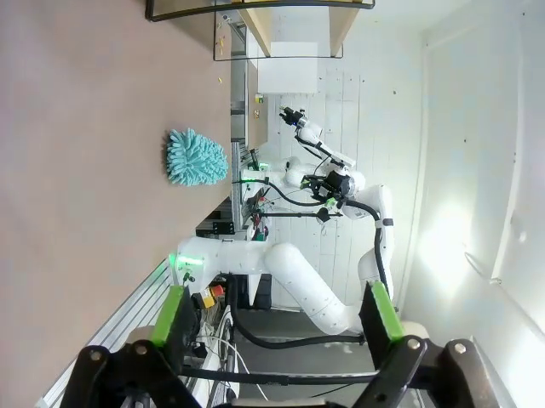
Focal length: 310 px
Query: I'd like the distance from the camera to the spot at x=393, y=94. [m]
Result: about 3.43 m
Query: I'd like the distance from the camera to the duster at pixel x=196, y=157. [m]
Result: about 0.62 m
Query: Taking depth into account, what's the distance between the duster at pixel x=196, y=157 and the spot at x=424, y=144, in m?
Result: about 3.67 m
